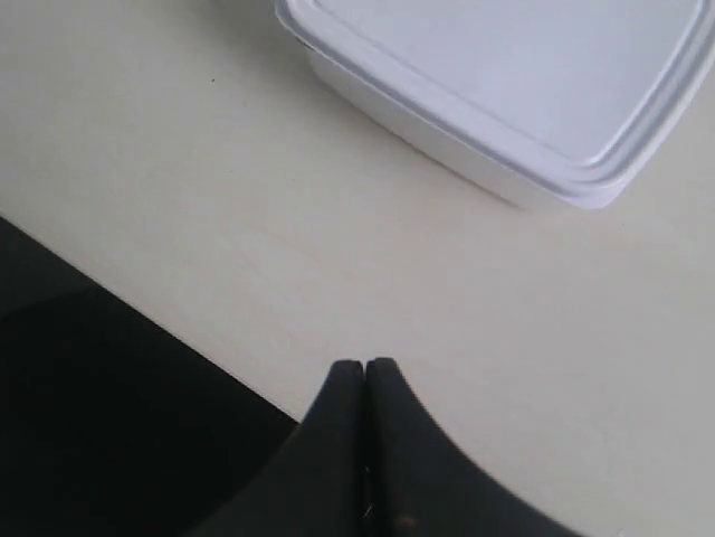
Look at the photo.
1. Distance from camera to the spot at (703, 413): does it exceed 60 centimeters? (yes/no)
No
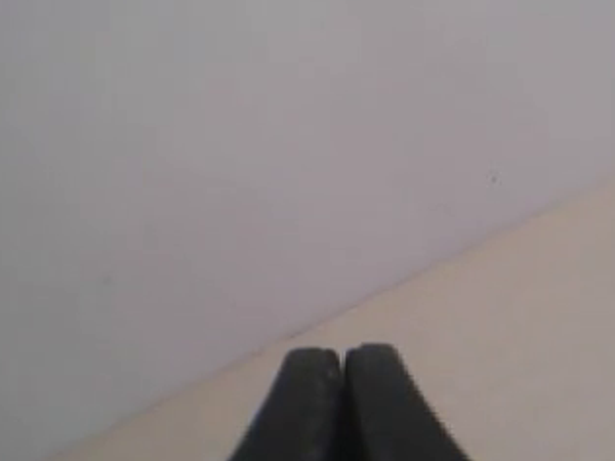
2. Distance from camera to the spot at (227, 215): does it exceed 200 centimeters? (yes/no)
No
